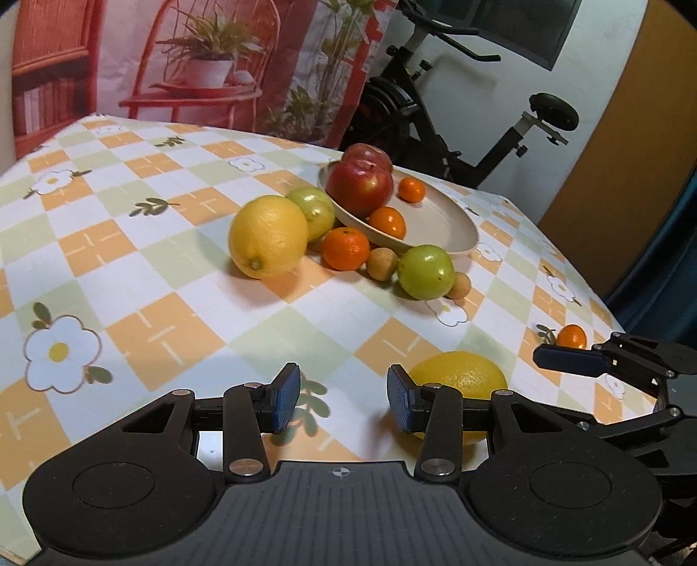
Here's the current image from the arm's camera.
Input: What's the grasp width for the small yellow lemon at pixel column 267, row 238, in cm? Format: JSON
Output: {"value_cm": 5.5}
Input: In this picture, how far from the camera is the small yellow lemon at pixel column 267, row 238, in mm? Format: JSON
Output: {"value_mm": 194}
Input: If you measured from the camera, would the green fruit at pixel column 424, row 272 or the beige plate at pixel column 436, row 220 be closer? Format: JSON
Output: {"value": "green fruit"}
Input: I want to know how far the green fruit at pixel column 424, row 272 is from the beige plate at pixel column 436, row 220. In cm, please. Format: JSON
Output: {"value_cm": 17.3}
